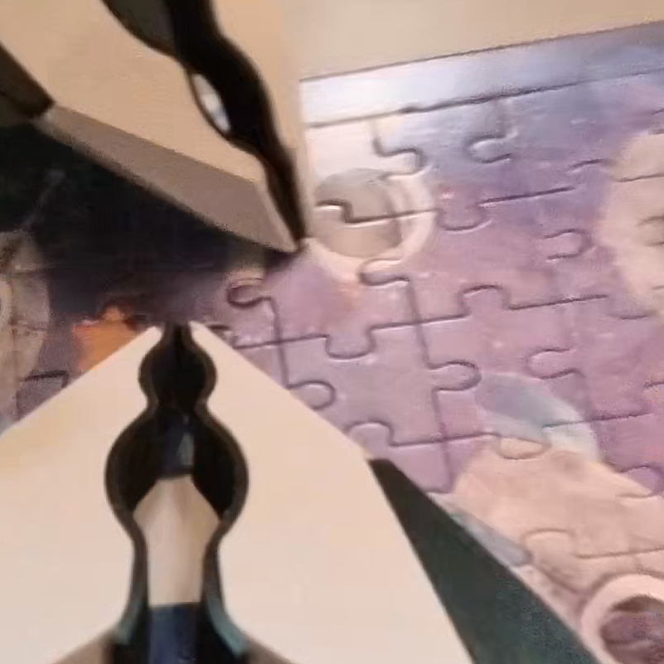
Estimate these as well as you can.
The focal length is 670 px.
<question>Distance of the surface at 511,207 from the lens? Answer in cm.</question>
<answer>17.6 cm</answer>
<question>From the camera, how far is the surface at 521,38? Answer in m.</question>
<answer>0.193 m</answer>
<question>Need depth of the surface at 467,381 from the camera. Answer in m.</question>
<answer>0.159 m</answer>
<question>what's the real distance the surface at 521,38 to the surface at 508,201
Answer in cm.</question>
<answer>4.7 cm</answer>
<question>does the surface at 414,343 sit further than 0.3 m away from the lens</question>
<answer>no</answer>
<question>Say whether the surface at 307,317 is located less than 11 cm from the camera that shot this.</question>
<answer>no</answer>
